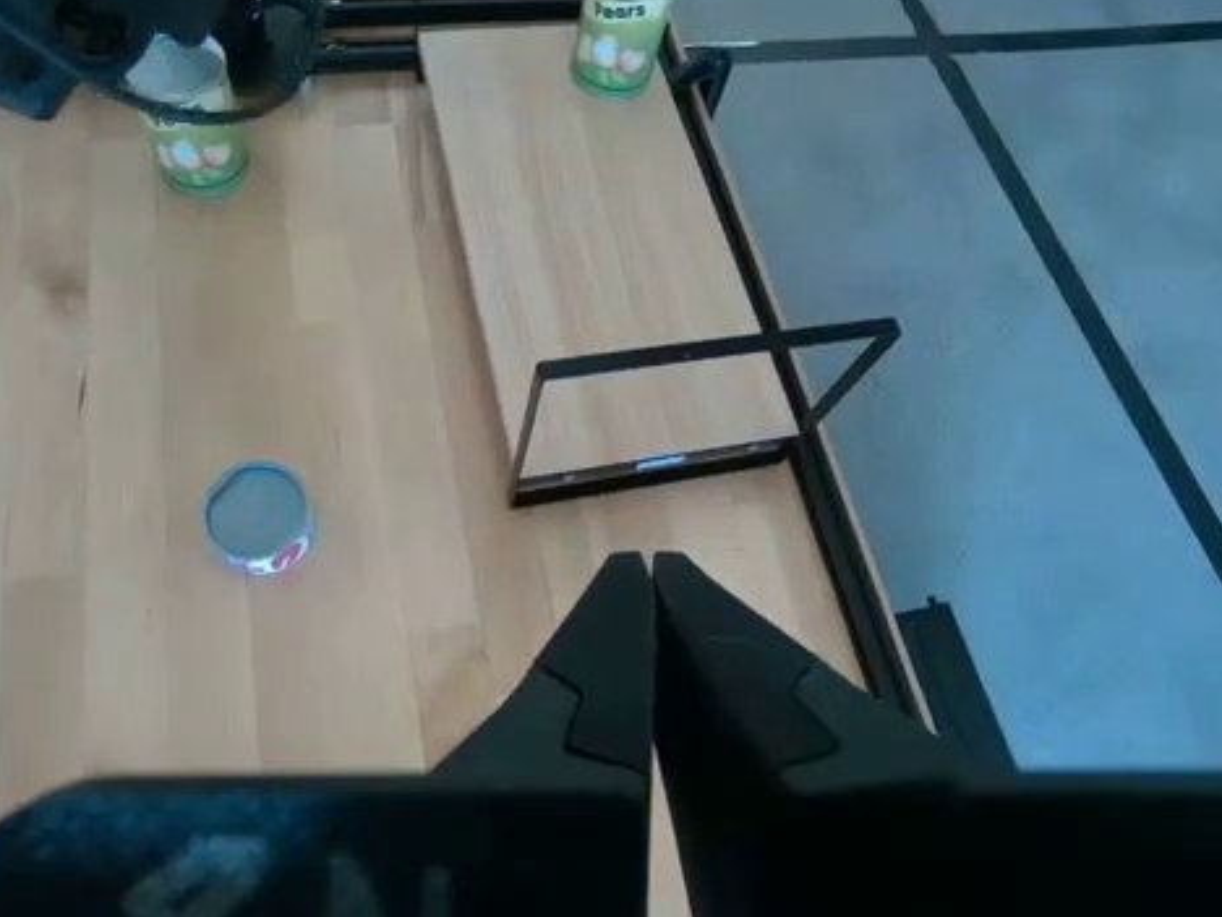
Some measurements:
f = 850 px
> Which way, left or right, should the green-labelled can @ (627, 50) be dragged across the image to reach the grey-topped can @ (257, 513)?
left
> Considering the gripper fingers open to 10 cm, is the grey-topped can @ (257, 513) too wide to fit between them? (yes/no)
no
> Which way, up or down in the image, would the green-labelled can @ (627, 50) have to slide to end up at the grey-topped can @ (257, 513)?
down
